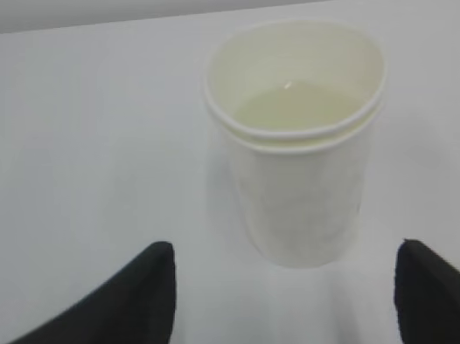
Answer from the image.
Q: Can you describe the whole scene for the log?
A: A white, tapered cup with a rolled-looking rim sits on a smooth, light grey-white surface. Two dark, blurry gripper fingers poke in from the bottom left and bottom right. The surface's far edge runs across the top, and nothing else is on it in view.
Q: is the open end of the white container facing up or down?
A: Facing up
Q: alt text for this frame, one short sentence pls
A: A plain white cup on a pale surface, with two dark gripper tips at the bottom corners.
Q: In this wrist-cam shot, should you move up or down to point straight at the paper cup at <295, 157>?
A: Needs to go up.
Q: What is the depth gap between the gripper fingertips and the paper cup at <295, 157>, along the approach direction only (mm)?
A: Close to 28 millimetres.
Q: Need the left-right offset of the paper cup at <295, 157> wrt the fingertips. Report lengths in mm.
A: It's 3 millimetres to the right.
